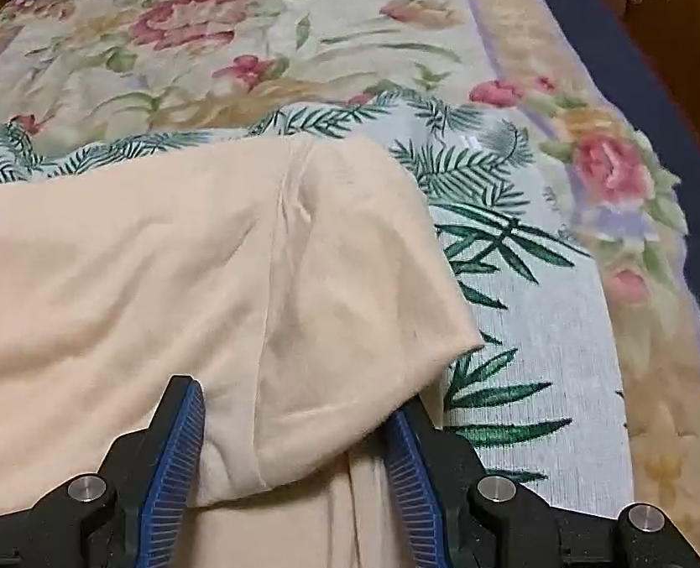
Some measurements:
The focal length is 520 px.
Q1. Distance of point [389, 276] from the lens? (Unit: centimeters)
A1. Depth: 12.7 centimeters.

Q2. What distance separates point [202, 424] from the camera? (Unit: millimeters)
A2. Point [202, 424] sits about 117 millimeters away.

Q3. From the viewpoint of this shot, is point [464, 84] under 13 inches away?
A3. No.

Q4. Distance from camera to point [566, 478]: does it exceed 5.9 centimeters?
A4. Yes.

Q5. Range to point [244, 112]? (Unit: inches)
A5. The camera is 26.6 inches from point [244, 112].

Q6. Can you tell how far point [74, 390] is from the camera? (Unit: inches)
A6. 5.0 inches from the camera.

